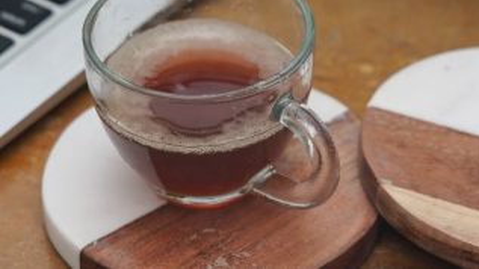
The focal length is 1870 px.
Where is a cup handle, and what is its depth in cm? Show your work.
Location: (315, 154)
Edge pixels: (298, 207), (304, 105)
Span in pixels = sqrt((304 - 298)^2 + (207 - 105)^2) = 102 px
Actual span ≈ 3.3 cm
Distance = focal length * actual span / span in pixels = 1870 * 3.3 / 102 = 60.5 cm
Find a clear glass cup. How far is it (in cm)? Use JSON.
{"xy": [210, 83], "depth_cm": 62.8}
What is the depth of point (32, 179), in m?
0.653
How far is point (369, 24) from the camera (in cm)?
73.9
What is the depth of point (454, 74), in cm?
68.0
